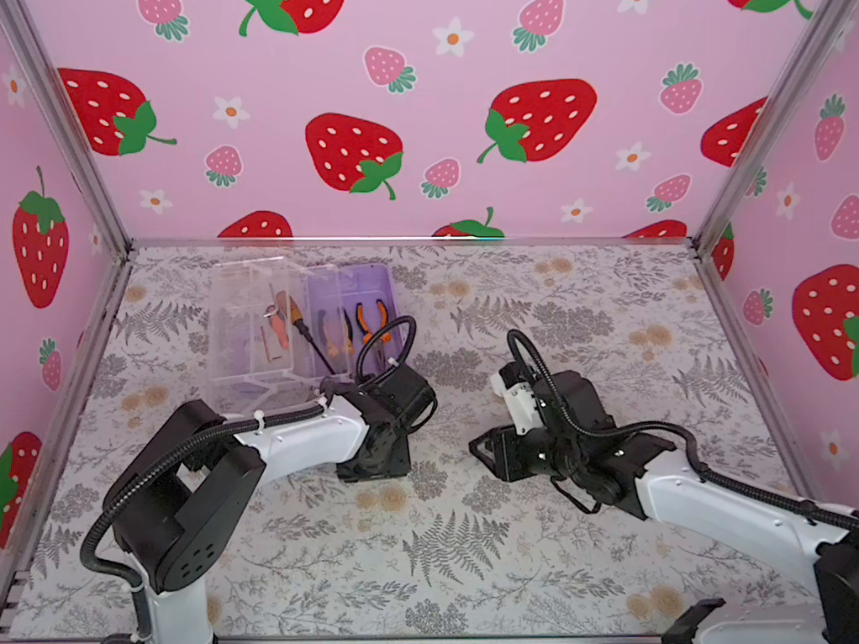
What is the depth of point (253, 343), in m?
0.949
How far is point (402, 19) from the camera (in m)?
0.938
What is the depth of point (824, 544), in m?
0.460
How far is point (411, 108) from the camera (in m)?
1.050
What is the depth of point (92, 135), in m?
1.088
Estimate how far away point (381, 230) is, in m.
1.256
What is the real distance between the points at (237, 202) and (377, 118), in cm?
33.1
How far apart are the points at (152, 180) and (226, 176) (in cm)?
13.6
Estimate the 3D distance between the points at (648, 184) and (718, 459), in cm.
52.1
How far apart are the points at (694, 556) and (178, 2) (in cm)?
109.1
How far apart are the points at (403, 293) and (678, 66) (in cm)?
59.7
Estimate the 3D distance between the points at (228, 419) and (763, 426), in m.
0.882
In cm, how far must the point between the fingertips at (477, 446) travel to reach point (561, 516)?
16.3
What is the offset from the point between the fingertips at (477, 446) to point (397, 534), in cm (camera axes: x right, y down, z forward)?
-11.5, 12.6, -0.1
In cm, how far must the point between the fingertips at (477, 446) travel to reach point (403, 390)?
19.0
